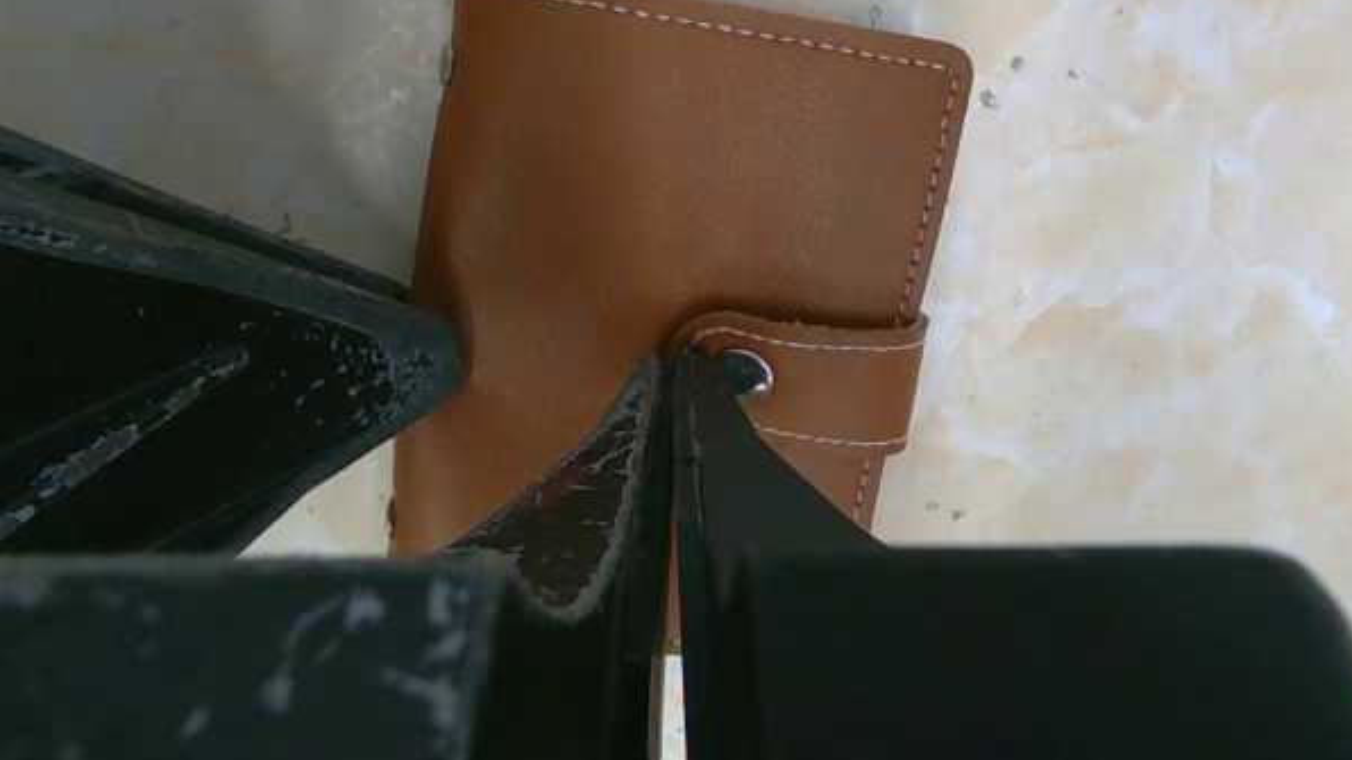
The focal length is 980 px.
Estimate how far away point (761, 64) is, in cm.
14.2
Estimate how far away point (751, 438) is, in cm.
10.8
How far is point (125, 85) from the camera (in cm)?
14.6
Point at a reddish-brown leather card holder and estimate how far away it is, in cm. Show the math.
Position in the image: (695, 150)
Opposite edges: (418, 252), (921, 336)
Span in pixels = √((921 − 418)² + (336 − 252)²) = 510 px
Physical span ≈ 7.9 cm
Depth = focal length × physical span / span in pixels = 980 × 7.9 / 510 = 15.2 cm
